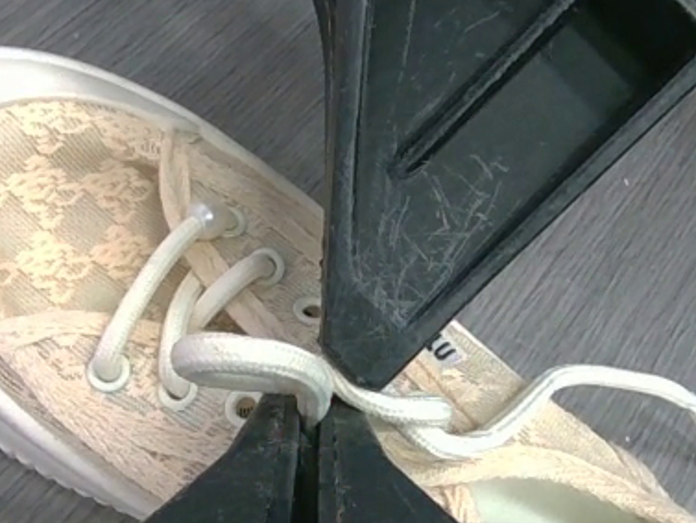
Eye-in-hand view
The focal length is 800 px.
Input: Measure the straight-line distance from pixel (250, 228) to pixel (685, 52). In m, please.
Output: 0.10
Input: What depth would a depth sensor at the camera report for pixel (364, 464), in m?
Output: 0.10
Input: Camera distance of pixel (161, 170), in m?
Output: 0.19
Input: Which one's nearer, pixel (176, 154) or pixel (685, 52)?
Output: pixel (685, 52)
